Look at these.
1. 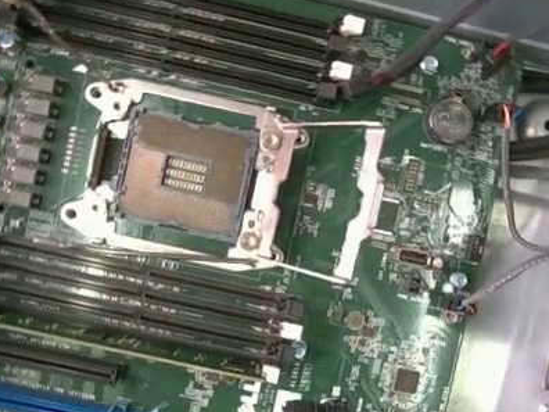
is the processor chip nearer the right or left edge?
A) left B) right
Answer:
A)
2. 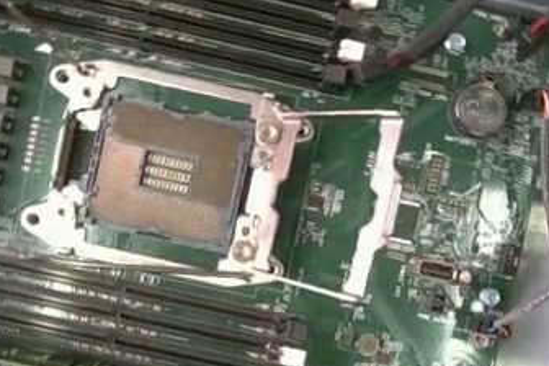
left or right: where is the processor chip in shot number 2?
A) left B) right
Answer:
A)
